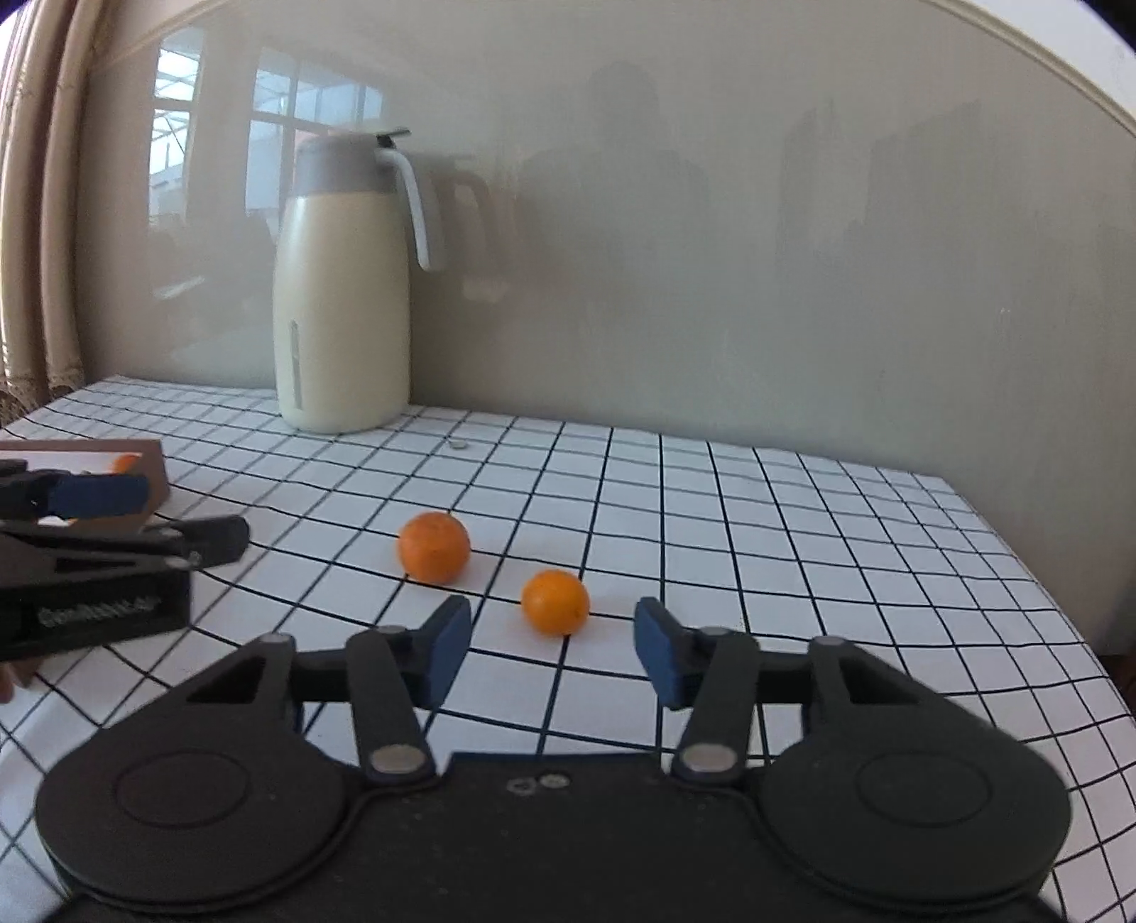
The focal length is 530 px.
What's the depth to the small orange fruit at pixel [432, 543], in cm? Around 27.3 cm
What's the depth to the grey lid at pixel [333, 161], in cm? Around 36.0 cm
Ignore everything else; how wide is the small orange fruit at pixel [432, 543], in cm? Around 3.9 cm
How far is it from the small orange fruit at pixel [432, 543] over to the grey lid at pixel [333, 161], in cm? Around 34.0 cm
